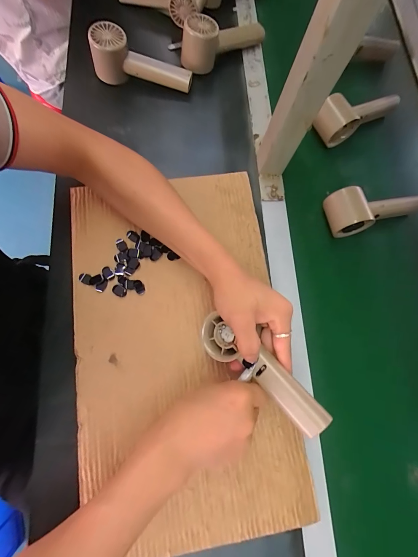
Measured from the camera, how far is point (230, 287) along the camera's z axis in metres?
0.30

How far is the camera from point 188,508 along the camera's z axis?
315mm

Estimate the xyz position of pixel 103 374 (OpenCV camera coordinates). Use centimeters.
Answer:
(-13.4, 12.2, 34.4)

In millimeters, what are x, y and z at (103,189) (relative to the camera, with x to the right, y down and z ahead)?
(-133, -112, 342)

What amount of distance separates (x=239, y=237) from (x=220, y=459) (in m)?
0.27

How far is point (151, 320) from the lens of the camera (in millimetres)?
364

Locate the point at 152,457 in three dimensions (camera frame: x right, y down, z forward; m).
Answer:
(-0.053, 0.168, 0.254)

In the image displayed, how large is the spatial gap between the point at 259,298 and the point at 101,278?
218 millimetres

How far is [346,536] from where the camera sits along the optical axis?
0.48 metres

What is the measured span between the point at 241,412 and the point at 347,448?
0.37 meters

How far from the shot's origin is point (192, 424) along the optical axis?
26.8cm

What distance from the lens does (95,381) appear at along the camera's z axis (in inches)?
13.38

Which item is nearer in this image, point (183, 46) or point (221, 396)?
point (221, 396)

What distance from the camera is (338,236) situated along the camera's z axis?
42.7 cm

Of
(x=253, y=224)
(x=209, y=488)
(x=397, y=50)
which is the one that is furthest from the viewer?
(x=397, y=50)

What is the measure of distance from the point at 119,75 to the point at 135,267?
0.32 meters

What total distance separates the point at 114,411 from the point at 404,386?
49.0cm

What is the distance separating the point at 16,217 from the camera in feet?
2.28

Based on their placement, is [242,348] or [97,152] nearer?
[242,348]

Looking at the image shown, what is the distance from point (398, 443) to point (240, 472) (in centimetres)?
33.1

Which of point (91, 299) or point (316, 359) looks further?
point (316, 359)

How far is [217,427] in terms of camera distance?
0.27 meters

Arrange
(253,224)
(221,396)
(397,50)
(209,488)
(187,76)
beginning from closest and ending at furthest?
(221,396) < (209,488) < (253,224) < (187,76) < (397,50)
